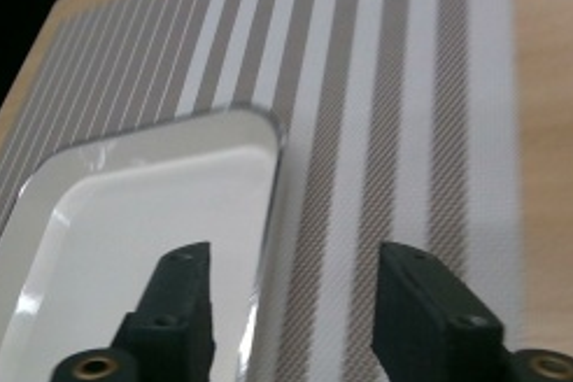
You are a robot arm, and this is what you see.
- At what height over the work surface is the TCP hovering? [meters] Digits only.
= 0.050
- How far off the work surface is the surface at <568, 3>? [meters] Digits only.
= 0.000
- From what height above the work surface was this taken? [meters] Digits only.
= 0.144
